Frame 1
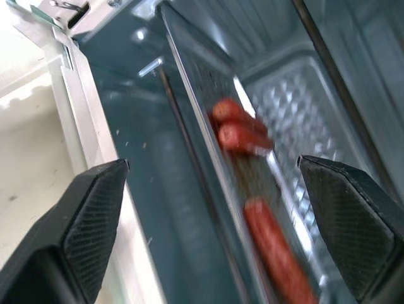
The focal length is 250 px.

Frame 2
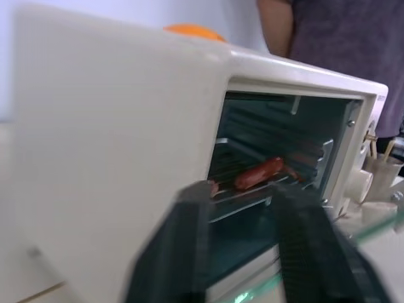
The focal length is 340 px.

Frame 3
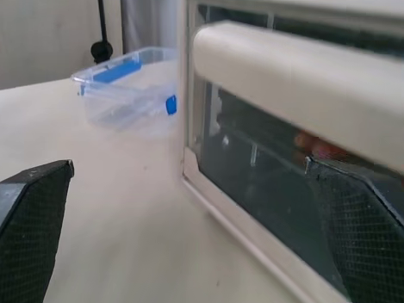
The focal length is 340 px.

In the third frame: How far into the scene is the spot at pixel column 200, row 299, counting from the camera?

9.4in

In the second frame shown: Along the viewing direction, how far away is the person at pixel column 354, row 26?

31.8in

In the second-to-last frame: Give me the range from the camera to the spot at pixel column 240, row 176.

13.9in

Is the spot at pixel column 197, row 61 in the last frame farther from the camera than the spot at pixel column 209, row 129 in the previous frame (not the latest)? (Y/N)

Y

